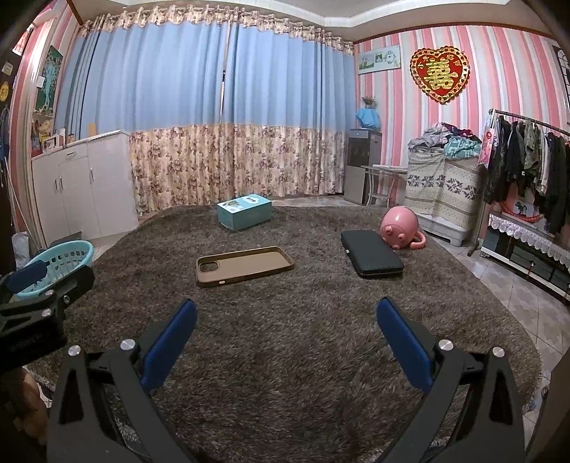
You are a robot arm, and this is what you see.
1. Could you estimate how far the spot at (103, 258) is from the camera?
approx. 32.0cm
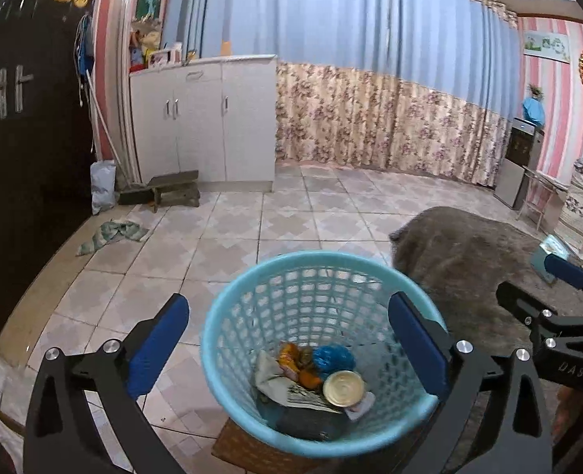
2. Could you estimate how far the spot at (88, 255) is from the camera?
approx. 98.7cm
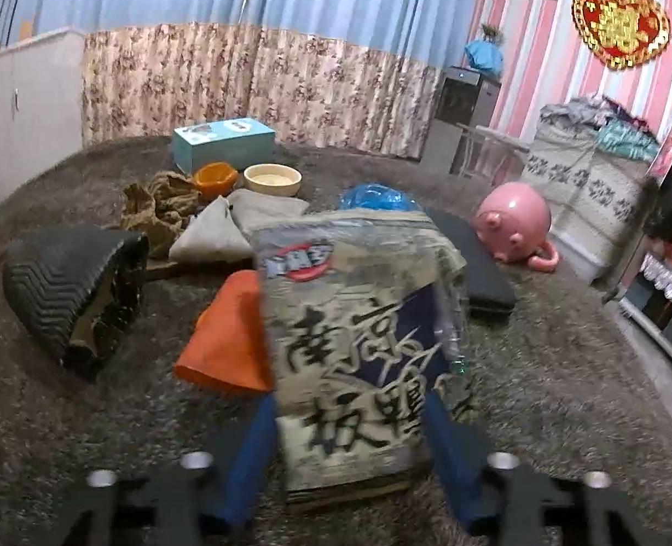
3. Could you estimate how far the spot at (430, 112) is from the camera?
approx. 272.6cm
